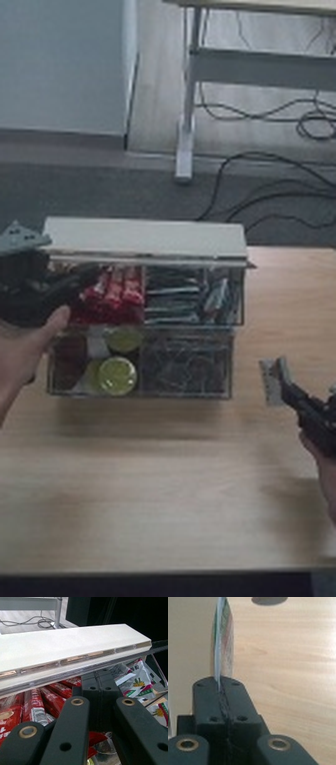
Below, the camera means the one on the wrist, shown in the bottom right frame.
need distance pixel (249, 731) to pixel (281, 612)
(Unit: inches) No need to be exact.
12 inches

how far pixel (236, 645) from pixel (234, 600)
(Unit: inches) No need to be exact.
5 inches

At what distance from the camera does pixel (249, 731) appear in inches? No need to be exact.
3 inches

